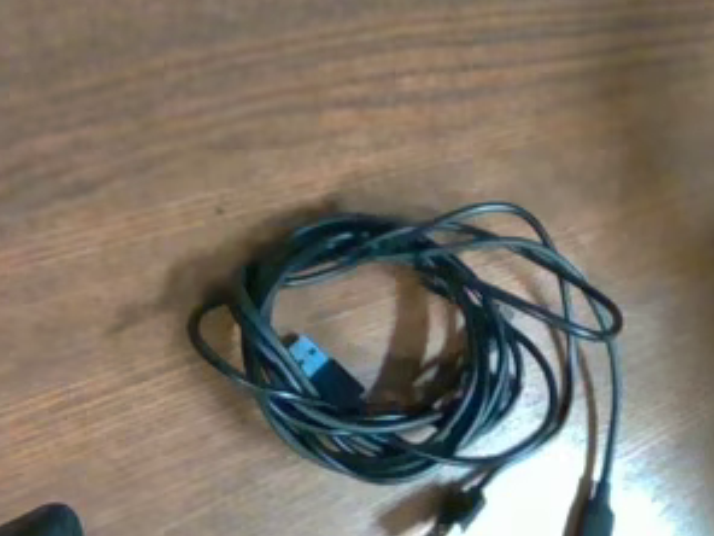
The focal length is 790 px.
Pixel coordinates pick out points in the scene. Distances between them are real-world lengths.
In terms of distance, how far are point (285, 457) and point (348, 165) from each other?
110 mm

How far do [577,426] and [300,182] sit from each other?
15.6 cm

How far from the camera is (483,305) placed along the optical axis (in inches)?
12.09

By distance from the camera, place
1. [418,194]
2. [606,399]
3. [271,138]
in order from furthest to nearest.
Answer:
[606,399], [418,194], [271,138]

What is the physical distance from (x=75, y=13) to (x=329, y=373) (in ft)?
0.476

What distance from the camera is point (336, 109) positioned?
0.303m

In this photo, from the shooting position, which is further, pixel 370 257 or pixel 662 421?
pixel 662 421

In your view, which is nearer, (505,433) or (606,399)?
(505,433)

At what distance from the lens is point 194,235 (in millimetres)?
277

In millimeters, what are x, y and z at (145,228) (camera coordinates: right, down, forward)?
(-68, -13, 271)

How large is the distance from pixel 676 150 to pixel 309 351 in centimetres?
21.5

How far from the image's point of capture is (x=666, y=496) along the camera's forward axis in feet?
1.121

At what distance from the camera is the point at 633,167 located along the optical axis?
0.358 metres

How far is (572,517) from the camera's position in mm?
321

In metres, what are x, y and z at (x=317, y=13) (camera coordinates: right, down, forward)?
(-0.014, -0.097, 0.305)

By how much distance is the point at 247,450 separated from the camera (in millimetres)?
274

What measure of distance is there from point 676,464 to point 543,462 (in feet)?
0.252

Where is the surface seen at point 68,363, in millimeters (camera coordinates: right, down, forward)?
(-88, 30, 257)

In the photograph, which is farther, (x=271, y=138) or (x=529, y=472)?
(x=529, y=472)

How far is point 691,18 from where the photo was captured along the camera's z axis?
15.21 inches

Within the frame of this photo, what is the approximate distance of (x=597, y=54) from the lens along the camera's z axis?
358mm

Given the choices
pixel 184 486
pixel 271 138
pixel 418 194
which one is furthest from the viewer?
pixel 418 194

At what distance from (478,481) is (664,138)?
19.1 cm
